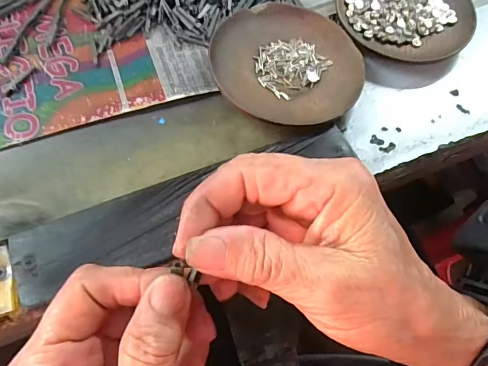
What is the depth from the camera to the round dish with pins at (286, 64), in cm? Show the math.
Opposite edges: (210, 66), (365, 66)
True span across the line of sight: about 11.8 cm
Span in pixels = 365 - 210 = 155 px
Focal length: about 410 px
Depth = focal length * true span / span in pixels = 410 * 11.8 / 155 = 31.2 cm
